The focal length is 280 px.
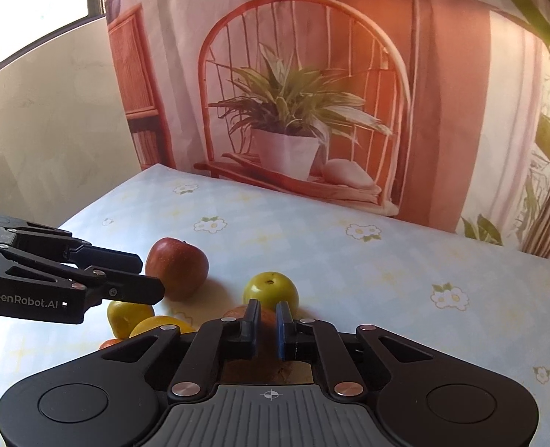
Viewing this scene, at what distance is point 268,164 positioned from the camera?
0.533 metres

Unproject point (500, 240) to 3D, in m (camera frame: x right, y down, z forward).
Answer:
(0.388, 0.021, 0.356)

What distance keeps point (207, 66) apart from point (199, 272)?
422 mm

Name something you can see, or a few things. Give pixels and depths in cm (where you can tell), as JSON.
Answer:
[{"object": "dark apple", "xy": [265, 315]}, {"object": "red apple", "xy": [177, 267], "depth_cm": 23.7}]

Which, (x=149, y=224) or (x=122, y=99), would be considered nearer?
(x=149, y=224)

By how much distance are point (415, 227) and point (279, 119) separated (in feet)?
0.945

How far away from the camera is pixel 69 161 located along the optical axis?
0.810 m

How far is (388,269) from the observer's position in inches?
10.95

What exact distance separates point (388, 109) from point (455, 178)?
14.8 centimetres

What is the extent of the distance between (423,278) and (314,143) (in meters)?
0.287

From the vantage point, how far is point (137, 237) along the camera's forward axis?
0.361 metres

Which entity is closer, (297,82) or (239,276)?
(239,276)

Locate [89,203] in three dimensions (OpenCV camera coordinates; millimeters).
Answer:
(-745, -95, 931)

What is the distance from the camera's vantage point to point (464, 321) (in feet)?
0.684

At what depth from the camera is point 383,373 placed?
61 millimetres

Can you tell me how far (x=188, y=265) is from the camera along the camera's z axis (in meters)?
0.241

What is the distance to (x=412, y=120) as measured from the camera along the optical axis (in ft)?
1.146

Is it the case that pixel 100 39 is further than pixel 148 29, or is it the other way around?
pixel 100 39
